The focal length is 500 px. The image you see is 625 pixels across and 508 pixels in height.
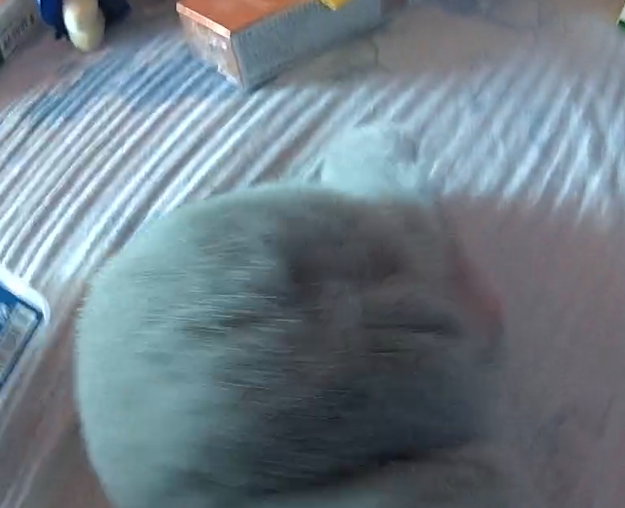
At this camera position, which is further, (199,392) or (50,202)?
(50,202)

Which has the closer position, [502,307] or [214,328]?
[214,328]

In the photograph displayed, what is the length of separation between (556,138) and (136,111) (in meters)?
0.16

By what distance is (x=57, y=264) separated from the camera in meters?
0.16

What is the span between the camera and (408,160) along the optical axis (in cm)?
15.7

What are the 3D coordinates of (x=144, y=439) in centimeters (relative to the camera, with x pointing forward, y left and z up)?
(7.3, 2.8, -2.9)

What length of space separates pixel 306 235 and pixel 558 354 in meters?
0.08

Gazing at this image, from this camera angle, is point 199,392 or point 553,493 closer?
point 199,392

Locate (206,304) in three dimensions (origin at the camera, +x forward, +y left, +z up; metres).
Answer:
(0.077, 0.017, -0.008)

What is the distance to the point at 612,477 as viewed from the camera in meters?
0.10

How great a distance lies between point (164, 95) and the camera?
0.634 feet

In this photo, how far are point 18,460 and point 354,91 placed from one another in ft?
0.56

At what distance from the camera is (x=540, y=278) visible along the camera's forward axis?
5.26 inches

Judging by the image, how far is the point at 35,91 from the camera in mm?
217

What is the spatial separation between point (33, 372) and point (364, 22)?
7.28 inches

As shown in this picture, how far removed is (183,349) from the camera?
7.4 centimetres

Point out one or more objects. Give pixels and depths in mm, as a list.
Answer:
- plush [306,431]: 69 mm

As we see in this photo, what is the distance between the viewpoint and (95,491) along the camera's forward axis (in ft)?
0.38
